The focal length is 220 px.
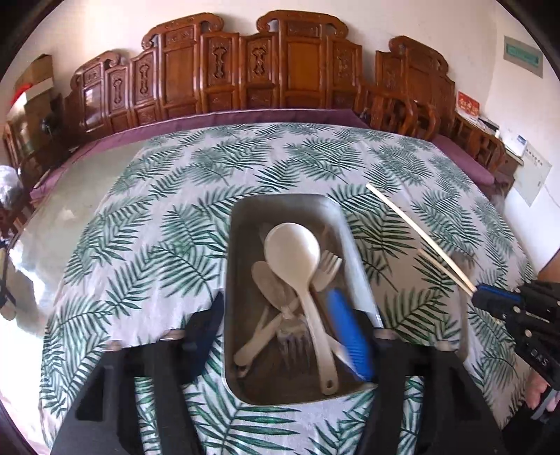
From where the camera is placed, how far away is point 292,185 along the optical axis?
351 millimetres

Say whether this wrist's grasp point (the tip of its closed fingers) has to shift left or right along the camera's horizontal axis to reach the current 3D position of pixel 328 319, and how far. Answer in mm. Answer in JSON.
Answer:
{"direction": "right", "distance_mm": 50}

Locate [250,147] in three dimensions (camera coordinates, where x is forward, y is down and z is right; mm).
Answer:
(449, -204, -65)

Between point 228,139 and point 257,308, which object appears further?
point 228,139

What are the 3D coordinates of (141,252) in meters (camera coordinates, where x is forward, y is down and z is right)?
(0.252, 0.020, -0.191)

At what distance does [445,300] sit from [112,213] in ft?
1.790

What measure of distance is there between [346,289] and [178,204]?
27.8 cm

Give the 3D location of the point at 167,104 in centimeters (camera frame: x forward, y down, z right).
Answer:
(97.1, -79.4, -67.0)

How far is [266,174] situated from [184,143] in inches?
10.95

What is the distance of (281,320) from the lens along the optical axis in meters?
0.185

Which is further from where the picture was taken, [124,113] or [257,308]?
[124,113]

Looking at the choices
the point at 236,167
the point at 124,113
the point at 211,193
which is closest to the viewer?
the point at 211,193

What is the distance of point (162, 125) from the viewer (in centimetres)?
93.1

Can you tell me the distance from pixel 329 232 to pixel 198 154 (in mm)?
347

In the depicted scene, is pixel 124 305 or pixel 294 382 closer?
pixel 294 382

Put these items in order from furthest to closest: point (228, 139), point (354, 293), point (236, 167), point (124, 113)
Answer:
point (124, 113)
point (228, 139)
point (236, 167)
point (354, 293)

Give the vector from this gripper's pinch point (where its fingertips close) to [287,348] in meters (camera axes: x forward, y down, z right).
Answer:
(0.047, 0.065, 0.007)

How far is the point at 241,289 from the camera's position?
22.3 cm

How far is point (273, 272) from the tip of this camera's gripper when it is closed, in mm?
84

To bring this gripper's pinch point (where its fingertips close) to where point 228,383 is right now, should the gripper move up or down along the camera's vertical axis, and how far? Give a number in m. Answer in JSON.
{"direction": "down", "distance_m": 0.065}

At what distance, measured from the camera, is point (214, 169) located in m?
0.386

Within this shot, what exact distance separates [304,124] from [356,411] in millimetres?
648

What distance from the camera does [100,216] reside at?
300 mm

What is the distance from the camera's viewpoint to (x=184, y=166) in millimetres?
397

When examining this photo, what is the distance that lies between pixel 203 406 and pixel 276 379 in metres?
0.074

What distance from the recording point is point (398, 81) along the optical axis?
931 mm

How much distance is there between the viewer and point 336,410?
14.3 cm
